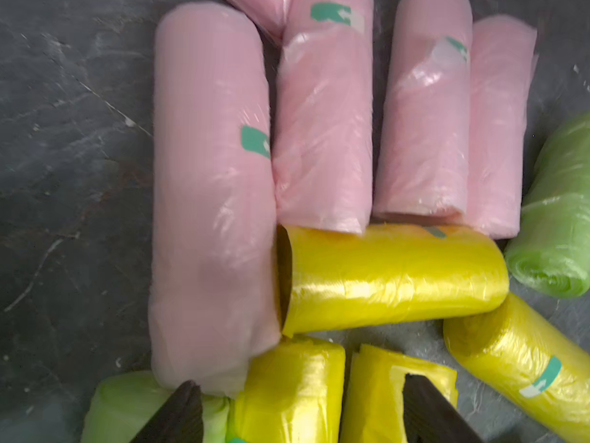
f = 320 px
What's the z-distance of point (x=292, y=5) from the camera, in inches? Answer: About 6.4 inches
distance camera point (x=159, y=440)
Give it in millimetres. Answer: About 70 millimetres
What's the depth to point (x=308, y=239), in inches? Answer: About 5.5 inches
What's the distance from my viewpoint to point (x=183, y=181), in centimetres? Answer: About 12.4 centimetres
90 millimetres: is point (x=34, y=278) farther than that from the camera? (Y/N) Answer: Y
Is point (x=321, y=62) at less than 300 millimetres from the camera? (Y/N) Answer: Y
